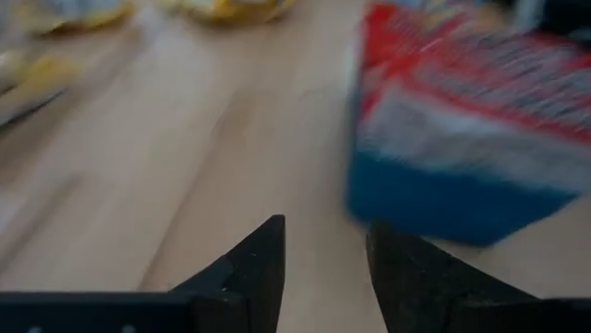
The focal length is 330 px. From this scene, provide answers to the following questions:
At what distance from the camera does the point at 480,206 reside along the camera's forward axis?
0.607 feet

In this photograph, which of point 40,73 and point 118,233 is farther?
point 40,73

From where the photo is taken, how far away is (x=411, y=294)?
0.237 feet

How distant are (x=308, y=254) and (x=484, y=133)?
123 millimetres

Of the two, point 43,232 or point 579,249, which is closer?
point 43,232

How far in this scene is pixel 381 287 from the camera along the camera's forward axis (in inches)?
3.53

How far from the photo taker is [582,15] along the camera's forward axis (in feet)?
1.869

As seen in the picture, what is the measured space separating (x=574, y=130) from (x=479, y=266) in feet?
0.362

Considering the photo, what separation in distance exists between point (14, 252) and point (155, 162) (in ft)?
0.320

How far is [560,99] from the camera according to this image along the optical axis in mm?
159

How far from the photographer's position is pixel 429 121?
147 mm

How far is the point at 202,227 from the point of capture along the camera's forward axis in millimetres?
216

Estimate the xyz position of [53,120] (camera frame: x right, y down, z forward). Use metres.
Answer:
(-0.194, -0.037, 0.267)

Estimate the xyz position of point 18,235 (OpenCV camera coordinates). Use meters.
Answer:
(-0.167, 0.042, 0.198)

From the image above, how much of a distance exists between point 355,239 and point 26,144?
0.251 m

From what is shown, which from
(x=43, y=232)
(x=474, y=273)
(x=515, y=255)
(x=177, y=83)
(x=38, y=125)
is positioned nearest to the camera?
(x=474, y=273)

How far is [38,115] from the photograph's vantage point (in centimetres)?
26.8

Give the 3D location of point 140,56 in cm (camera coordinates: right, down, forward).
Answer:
(-15.9, -11.2, 34.2)

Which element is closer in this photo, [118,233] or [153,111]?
[118,233]

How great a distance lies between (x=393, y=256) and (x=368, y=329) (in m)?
0.124

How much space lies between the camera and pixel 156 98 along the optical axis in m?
0.299

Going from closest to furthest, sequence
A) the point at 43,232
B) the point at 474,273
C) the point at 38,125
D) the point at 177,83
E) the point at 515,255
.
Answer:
the point at 474,273 < the point at 43,232 < the point at 515,255 < the point at 38,125 < the point at 177,83

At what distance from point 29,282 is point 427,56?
0.815 ft
